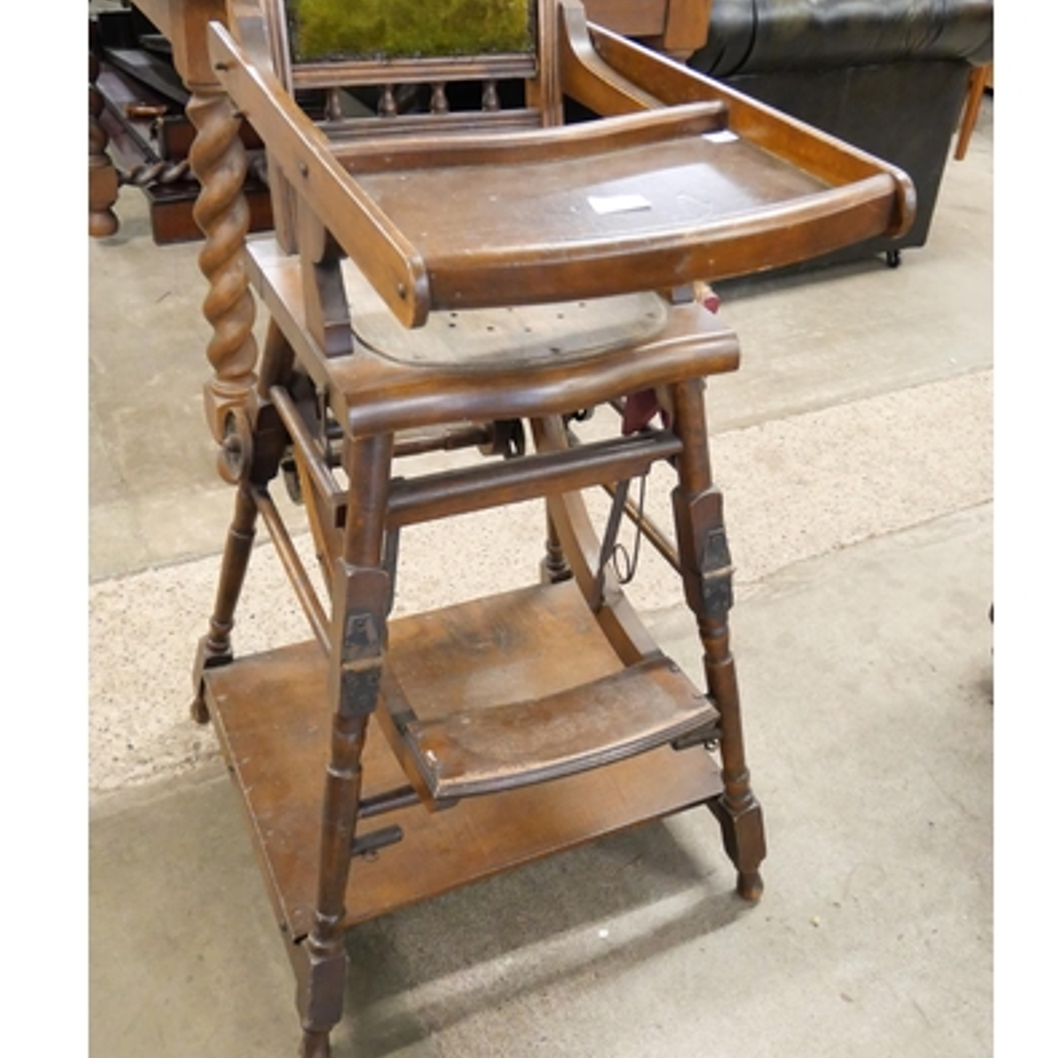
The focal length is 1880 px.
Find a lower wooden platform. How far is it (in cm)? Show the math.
Pixel: (448, 837)
Edges: (234, 772), (711, 762)
Apparent size = √((711 - 234)² + (772 - 762)²) = 477 px
Real size ≈ 45.1 cm
Depth = focal length · real size / apparent size = 1880 · 45.1 / 477 = 177.8 cm
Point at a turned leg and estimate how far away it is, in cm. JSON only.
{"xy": [346, 737], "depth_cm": 157.0}
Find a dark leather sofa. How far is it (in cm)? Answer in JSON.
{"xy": [837, 33], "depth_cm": 273.2}
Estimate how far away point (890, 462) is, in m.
2.508
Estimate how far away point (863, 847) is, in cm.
187.7
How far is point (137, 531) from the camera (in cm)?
222.9
